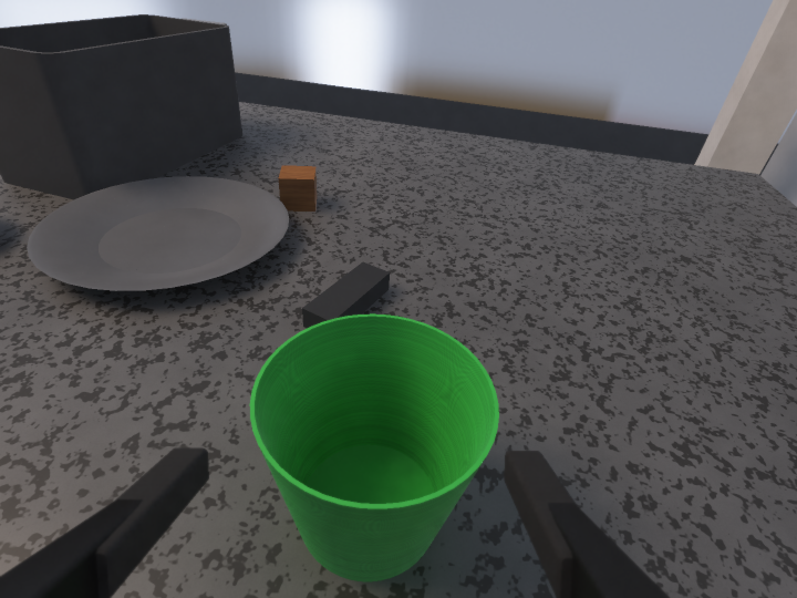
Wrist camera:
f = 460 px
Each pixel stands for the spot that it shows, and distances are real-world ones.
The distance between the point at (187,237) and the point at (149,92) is 19 centimetres.
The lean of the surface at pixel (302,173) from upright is 90 deg.
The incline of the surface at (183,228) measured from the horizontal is 0 deg.
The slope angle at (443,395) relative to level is 82 deg.
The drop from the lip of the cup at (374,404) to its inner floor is 8 centimetres.
